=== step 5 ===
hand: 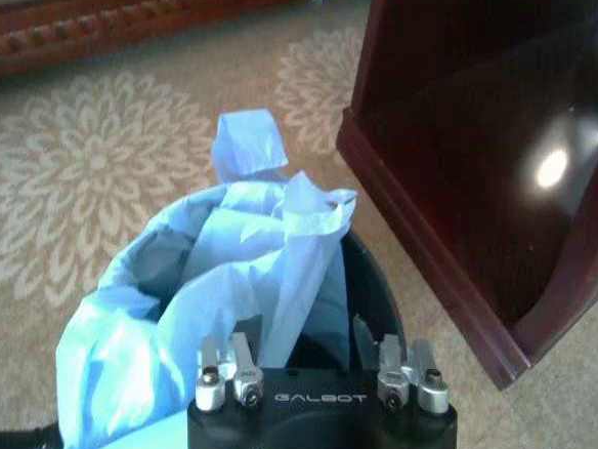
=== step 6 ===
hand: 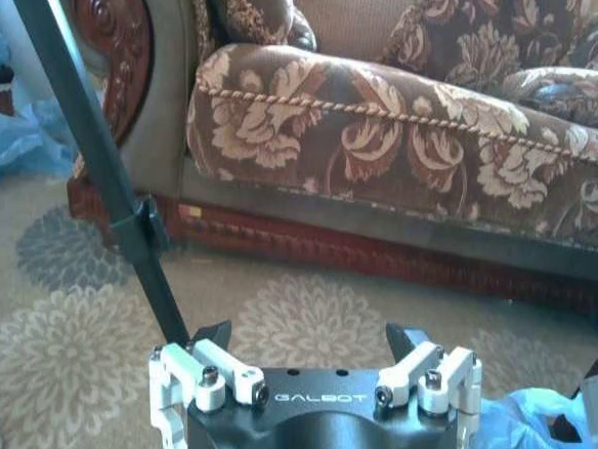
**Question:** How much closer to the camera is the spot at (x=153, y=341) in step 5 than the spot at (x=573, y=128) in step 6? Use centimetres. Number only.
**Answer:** 63

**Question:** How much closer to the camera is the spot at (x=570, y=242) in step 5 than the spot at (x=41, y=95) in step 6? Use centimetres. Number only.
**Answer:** 73

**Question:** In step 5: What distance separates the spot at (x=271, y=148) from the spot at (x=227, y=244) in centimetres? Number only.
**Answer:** 9

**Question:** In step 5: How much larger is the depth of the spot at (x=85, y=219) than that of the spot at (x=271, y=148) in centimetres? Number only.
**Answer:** 24

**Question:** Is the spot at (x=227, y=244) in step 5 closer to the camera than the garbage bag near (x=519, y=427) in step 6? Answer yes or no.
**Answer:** yes

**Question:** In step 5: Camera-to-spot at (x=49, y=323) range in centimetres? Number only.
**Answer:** 48

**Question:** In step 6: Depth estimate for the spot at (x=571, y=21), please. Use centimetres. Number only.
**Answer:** 133

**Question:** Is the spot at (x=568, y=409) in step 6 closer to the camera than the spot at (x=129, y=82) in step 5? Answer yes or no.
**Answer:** yes

